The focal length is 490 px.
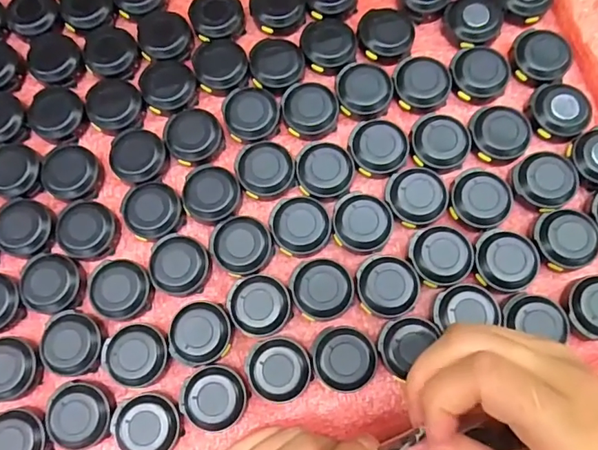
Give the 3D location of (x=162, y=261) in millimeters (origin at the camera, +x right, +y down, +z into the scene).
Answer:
(-66, 18, 236)

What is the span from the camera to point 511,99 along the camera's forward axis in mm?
261

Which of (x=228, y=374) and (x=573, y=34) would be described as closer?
(x=228, y=374)

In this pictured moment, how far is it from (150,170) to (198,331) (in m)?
0.087

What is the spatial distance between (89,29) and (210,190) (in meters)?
0.120

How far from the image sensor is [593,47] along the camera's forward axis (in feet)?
0.830

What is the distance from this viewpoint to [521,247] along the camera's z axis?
230 mm

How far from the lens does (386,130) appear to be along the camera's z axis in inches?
9.80

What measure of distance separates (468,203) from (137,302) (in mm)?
167

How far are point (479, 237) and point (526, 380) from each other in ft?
0.296

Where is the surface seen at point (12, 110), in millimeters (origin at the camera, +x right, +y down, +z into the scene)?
(-154, -62, 261)

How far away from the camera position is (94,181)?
25.2cm

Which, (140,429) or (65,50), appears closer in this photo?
(140,429)

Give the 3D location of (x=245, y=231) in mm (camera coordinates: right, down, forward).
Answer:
(-26, 3, 237)

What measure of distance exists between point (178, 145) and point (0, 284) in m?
0.109

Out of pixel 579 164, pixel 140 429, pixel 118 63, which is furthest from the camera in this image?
pixel 118 63

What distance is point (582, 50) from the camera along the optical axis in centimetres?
25.8

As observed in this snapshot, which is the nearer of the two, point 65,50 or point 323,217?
point 323,217

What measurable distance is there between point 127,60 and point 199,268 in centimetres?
12.4

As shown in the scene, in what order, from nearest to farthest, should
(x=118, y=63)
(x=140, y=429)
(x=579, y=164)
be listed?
1. (x=140, y=429)
2. (x=579, y=164)
3. (x=118, y=63)

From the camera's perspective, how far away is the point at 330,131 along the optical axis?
0.260 m

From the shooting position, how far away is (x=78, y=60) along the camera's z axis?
26.8cm

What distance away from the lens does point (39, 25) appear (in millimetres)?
272
